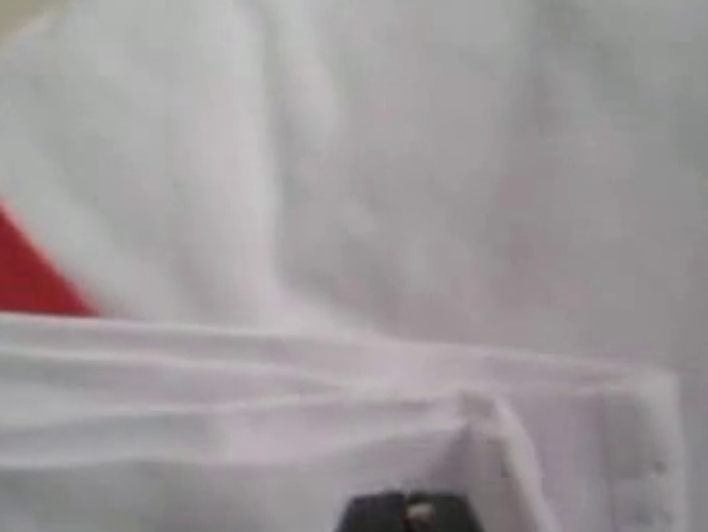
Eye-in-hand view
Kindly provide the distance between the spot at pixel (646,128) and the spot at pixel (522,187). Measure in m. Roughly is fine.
roughly 0.02 metres
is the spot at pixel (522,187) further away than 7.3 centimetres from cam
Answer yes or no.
Yes.
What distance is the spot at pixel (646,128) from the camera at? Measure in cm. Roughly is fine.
16 centimetres or so.
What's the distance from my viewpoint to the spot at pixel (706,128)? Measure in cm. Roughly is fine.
About 16 centimetres.
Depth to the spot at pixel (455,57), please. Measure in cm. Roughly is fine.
Looks like 17 centimetres.
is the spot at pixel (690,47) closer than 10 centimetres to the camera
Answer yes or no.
No.
